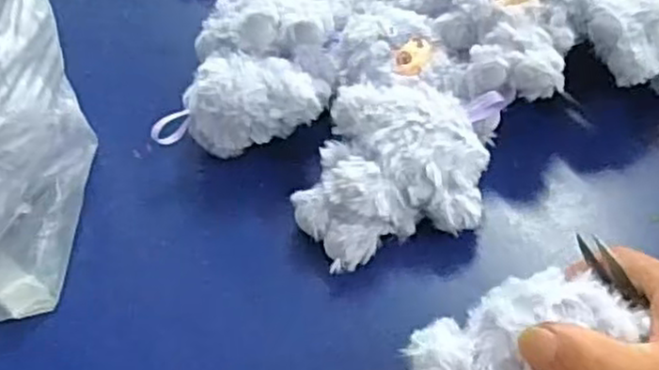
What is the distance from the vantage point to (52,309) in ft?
1.572

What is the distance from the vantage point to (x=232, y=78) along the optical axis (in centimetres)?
52.6

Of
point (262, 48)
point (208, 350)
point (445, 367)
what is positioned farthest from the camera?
point (262, 48)

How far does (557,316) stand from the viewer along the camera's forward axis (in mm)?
301

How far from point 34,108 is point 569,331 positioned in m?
0.375

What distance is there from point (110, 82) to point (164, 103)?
55 millimetres

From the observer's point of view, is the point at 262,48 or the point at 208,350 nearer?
the point at 208,350

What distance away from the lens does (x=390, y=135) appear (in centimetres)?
47.6

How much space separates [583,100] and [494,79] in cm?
10.5

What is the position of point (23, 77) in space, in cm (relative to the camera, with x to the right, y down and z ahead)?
(-19.4, -6.9, 49.8)

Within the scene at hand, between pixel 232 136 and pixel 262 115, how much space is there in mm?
29

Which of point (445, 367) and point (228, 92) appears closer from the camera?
point (445, 367)

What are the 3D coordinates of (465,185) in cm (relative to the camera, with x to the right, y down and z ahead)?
(8.9, 0.0, 46.8)

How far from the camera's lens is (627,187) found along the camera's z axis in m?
0.495

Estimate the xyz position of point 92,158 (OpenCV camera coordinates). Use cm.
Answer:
(-17.7, -2.0, 58.0)

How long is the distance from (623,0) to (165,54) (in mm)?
397

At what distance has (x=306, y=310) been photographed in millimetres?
460

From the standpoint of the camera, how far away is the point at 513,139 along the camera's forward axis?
21.41 inches

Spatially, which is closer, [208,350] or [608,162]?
[208,350]

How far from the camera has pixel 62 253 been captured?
0.510m

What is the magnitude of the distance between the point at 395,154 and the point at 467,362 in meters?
0.185

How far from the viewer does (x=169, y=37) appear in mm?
693

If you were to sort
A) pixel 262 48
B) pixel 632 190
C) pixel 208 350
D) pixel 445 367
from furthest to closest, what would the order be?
pixel 262 48
pixel 632 190
pixel 208 350
pixel 445 367
